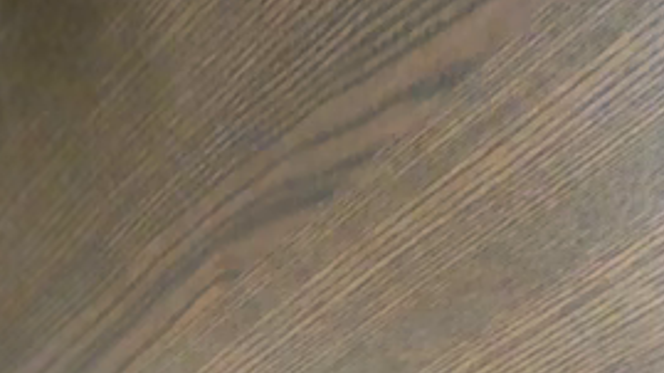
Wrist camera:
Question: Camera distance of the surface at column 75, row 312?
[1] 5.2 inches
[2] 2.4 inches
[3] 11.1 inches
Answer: 3

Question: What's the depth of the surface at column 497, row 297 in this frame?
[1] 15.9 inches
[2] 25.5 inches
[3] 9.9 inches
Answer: 3

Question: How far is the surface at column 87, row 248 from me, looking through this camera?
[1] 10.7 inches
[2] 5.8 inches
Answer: 1

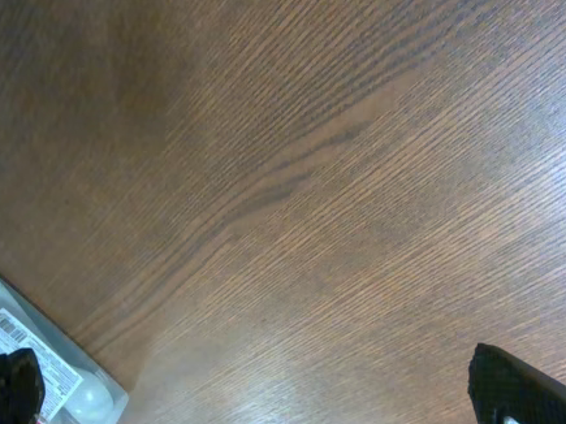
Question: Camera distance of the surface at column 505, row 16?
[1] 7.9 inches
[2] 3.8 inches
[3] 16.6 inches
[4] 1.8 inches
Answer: 1

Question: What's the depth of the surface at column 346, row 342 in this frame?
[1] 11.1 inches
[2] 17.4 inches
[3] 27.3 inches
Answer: 1

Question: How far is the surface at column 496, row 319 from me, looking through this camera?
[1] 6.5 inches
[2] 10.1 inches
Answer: 2

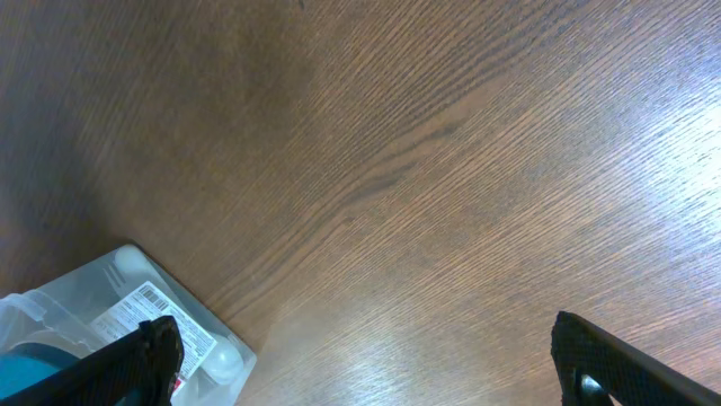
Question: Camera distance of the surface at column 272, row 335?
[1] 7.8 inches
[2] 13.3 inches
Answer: 2

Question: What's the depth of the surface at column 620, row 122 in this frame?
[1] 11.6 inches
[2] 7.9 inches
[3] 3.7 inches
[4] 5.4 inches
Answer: 2

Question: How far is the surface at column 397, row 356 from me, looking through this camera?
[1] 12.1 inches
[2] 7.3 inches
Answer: 1

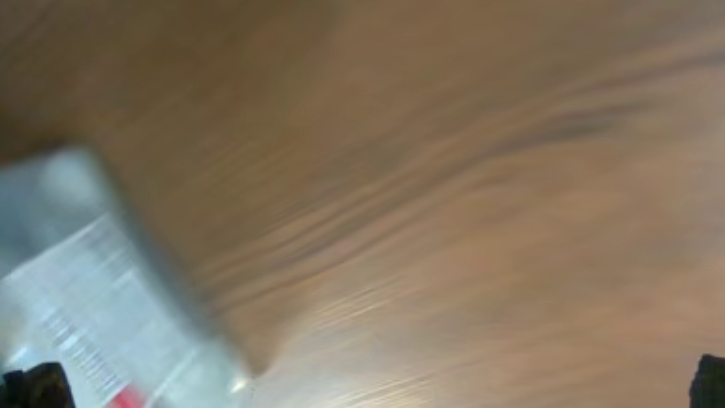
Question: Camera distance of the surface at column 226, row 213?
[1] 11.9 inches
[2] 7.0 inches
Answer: 1

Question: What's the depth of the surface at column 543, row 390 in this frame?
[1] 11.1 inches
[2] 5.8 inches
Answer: 1

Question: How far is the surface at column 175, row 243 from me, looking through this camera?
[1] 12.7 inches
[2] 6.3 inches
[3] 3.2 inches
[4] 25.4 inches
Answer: 1

